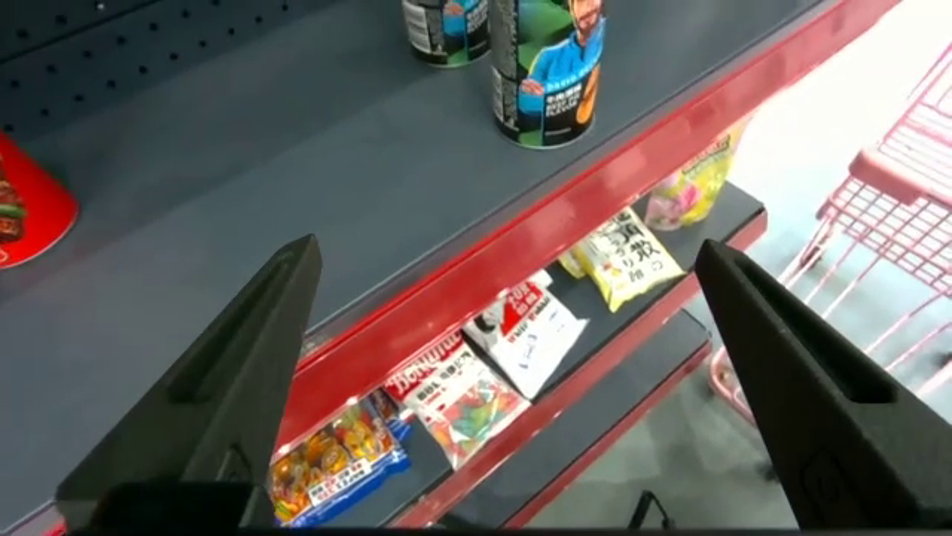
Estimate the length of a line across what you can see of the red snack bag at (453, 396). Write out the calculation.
True size ≈ 11.0 cm
Endpoints: (423, 424), (487, 367)
Size in the image = √((487 - 423)² + (424 - 367)²) = 86 px
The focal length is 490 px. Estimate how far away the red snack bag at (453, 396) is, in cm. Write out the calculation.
Distance = focal length × true size / size in the image = 490 × 11.0 / 86 = 62.7 cm
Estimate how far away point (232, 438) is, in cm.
7.9
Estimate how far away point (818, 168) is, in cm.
144.6
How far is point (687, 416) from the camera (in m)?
1.11
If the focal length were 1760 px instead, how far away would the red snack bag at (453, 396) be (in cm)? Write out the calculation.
Distance = focal length × true size / size in the image = 1760 × 11.0 / 86 = 225.1 cm
